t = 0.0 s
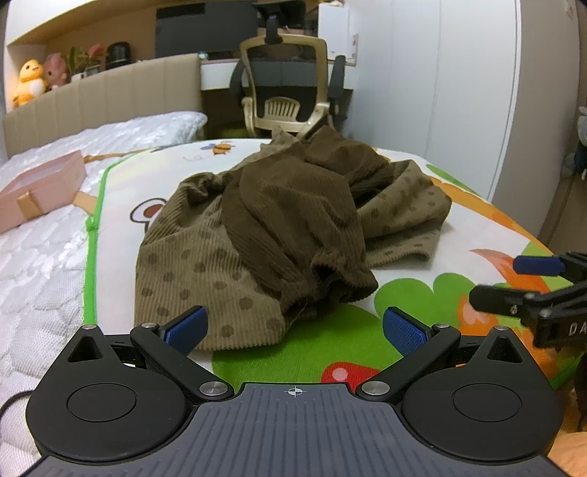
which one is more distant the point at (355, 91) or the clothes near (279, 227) The point at (355, 91), I'd say.
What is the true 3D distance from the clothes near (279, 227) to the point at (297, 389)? It's about 17.1 cm.
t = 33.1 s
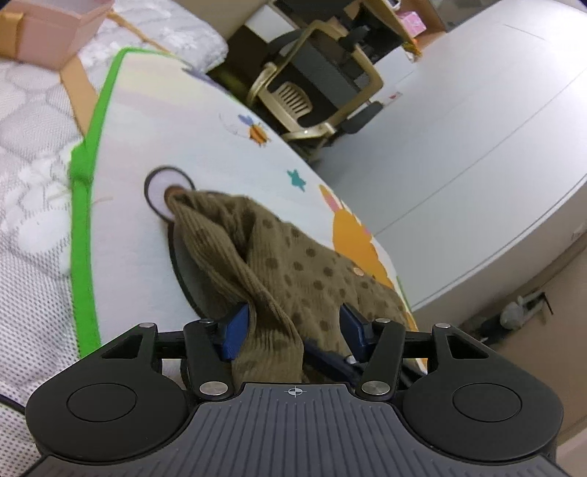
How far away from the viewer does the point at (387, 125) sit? The point at (387, 125) sits about 142.9 cm away.
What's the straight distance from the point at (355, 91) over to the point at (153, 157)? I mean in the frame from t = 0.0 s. Best guess: 147.2 cm.
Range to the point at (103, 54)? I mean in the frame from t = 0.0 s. About 122.0 cm from the camera.
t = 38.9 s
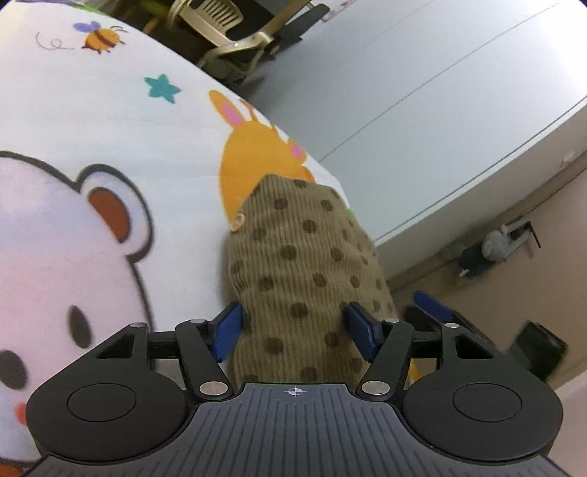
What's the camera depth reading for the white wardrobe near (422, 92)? It's 75.9 cm away.
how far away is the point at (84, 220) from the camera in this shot Somewhere near 12.8 cm.
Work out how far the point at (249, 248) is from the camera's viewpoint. 15.2 cm from the camera.
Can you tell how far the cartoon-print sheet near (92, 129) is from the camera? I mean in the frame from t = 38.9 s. Estimated at 15.2 cm.
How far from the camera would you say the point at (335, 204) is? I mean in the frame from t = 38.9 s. 17.4 cm or so.
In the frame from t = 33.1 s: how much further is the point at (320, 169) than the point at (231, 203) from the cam Around 151.6 cm, I think.
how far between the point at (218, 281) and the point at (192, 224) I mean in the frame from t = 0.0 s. Best guess: 9.4 cm.
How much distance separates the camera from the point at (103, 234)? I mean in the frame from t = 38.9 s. Somewhere near 13.4 cm.
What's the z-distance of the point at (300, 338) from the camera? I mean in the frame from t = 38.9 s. Its depth is about 12.4 cm.
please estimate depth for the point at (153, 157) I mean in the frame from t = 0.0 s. I'd say 51.7 cm.
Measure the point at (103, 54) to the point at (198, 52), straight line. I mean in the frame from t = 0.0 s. Somewhere around 72.7 cm.
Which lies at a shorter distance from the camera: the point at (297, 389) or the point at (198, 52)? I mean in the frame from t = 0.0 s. the point at (297, 389)
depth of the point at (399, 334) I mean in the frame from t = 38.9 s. Its depth is about 8.8 cm.
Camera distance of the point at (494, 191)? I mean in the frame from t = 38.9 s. 73.1 cm from the camera.
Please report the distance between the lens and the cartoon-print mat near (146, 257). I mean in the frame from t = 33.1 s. About 16.8 cm.
